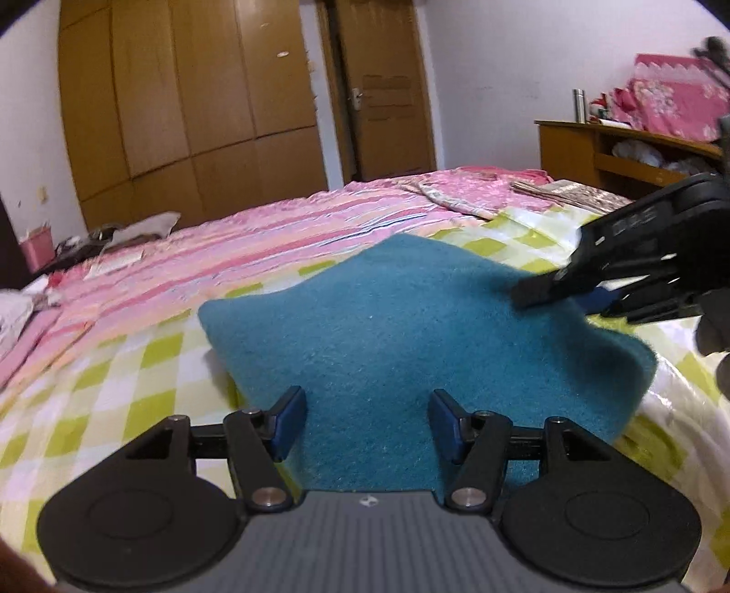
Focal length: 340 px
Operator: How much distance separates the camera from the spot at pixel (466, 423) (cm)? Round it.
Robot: It's about 10 centimeters away.
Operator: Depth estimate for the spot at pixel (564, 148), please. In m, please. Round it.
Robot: Close to 1.20 meters.
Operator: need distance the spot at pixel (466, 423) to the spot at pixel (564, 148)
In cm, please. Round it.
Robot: It's about 160 centimeters.
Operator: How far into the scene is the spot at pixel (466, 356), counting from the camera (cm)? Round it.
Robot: Approximately 17 centimeters.
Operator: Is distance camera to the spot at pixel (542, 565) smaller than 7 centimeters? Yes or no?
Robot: Yes
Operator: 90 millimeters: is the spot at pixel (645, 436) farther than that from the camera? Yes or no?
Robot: Yes
